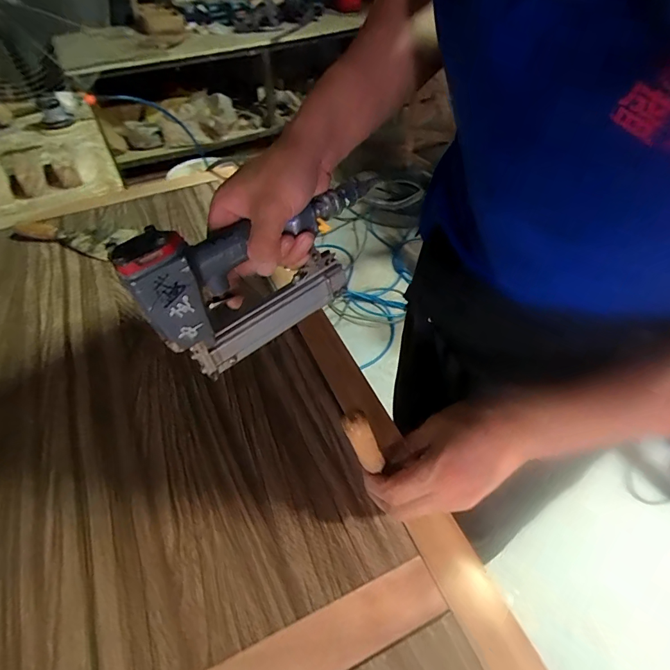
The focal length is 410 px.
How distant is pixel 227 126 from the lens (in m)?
2.187

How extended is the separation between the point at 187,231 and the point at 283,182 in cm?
44.5

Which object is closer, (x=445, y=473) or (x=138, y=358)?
(x=445, y=473)

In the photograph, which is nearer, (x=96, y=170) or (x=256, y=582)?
(x=256, y=582)

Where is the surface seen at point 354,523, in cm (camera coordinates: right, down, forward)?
(1.9, 18.1, 39.1)

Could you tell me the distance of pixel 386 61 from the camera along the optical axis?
373 mm

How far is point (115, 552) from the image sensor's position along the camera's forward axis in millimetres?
376

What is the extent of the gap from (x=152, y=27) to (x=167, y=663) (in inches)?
103.11

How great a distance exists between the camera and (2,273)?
2.149 feet

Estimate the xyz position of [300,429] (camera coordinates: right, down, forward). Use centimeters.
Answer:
(-3.9, 10.7, 46.2)

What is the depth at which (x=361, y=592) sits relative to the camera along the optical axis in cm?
35.3

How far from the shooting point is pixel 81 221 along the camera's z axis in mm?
747

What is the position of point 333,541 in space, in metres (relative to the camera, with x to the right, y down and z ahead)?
(-0.001, 0.193, 0.381)

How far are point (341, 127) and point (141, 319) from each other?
0.402 m

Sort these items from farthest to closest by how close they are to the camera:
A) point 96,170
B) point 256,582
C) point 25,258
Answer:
point 96,170, point 25,258, point 256,582

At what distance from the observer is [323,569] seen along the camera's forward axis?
14.44 inches

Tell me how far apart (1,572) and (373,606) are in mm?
341

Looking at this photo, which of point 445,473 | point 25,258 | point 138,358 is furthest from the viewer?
point 25,258

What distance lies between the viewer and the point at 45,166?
3.166 ft

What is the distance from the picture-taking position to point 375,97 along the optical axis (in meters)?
0.374

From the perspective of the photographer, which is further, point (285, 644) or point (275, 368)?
point (275, 368)

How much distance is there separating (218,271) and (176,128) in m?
1.959

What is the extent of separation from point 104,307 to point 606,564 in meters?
1.391
